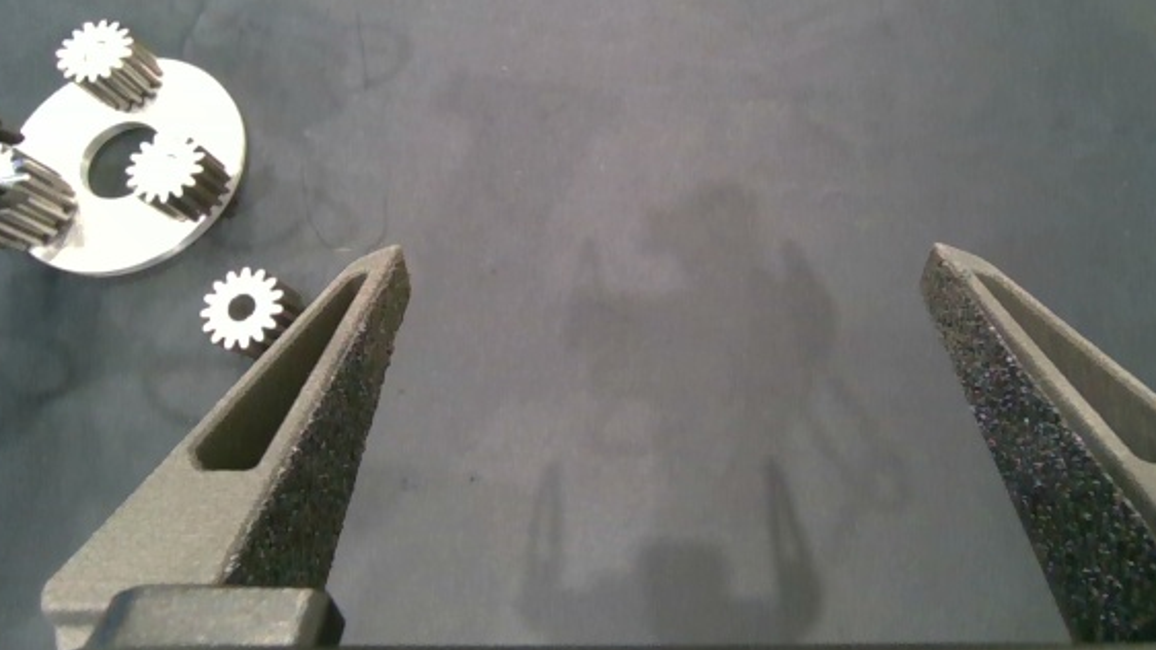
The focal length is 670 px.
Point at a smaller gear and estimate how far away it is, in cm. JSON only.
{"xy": [254, 305], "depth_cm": 34.0}
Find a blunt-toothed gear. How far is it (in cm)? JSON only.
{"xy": [107, 62], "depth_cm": 37.2}
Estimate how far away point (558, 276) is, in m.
0.35
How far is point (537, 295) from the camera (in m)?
0.35
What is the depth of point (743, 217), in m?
0.36
